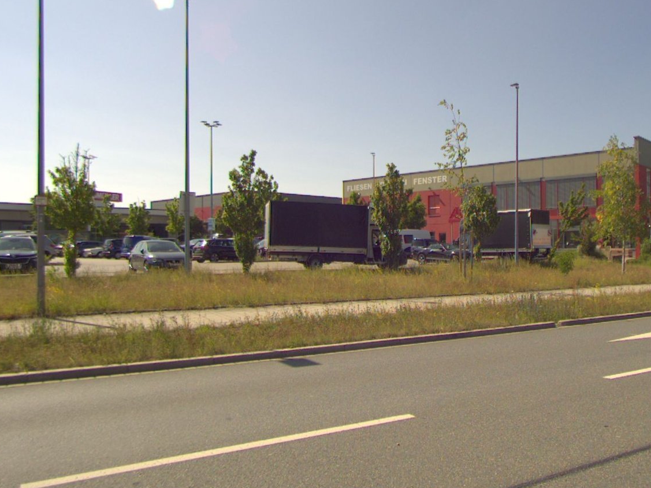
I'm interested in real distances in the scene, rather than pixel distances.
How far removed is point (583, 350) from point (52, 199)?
1697 cm

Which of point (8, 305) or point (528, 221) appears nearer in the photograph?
point (8, 305)

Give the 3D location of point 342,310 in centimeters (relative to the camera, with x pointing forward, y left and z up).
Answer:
(1214, -37, -137)

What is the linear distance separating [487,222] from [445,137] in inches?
429

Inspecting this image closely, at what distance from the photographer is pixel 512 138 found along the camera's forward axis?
109 ft

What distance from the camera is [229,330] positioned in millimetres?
10502

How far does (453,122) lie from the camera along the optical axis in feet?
70.4

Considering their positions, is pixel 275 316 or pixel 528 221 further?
pixel 528 221

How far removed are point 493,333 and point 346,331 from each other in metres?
2.71

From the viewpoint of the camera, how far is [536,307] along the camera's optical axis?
39.3ft

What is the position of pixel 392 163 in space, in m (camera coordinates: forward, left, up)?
(27.47, -3.30, 3.77)

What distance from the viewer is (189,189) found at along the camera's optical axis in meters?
22.5

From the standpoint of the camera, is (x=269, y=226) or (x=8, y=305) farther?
(x=269, y=226)

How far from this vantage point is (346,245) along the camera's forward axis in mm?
28820

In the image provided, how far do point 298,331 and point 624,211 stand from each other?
24.8 metres

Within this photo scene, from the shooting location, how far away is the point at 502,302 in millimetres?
12557

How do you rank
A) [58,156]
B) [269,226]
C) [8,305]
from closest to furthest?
1. [8,305]
2. [58,156]
3. [269,226]

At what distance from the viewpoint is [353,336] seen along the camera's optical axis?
9591mm

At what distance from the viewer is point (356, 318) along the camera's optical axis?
1161 centimetres

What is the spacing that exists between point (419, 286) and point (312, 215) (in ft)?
37.3

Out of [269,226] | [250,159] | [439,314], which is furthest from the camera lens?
[269,226]

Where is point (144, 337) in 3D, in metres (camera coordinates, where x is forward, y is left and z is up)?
(9.89, 3.02, -1.50)

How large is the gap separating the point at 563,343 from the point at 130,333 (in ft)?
23.2
